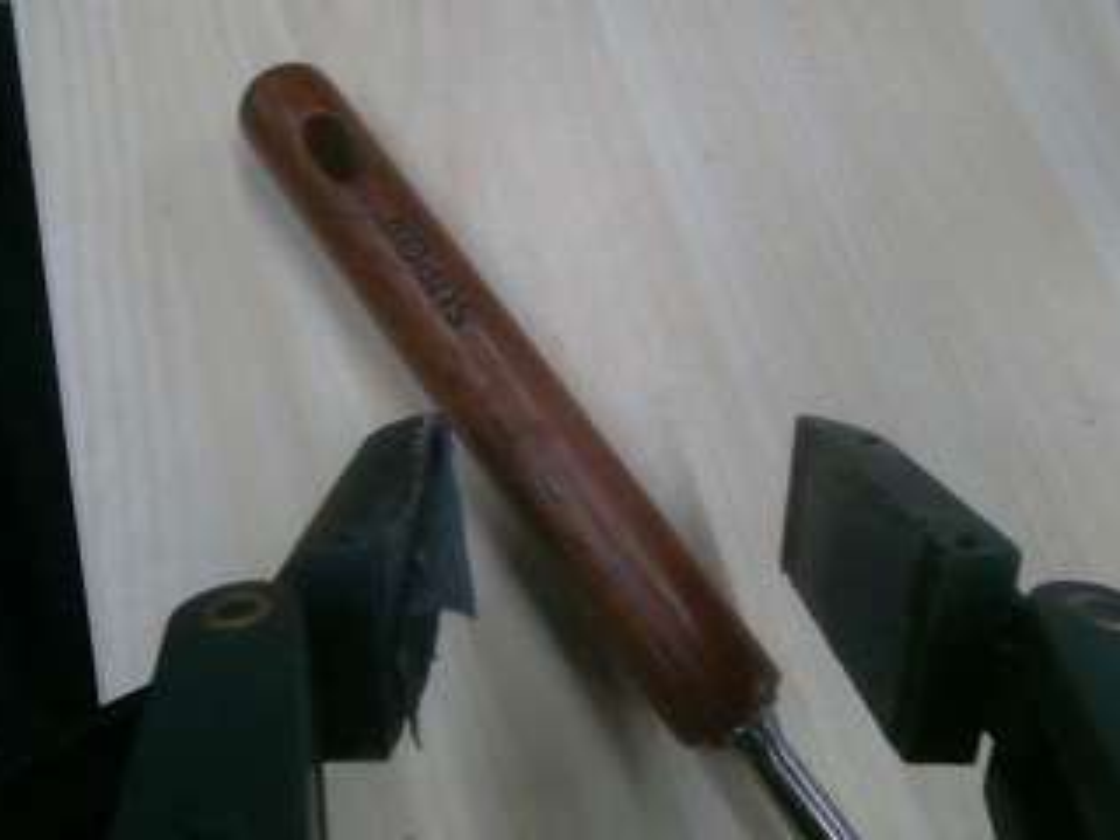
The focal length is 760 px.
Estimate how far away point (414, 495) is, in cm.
7.7
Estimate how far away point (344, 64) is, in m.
0.145
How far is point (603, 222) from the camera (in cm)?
14.1
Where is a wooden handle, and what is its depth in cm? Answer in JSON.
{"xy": [701, 666], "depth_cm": 10.3}
